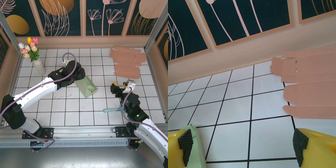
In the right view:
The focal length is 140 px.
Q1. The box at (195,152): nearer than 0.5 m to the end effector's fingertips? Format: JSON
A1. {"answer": true}

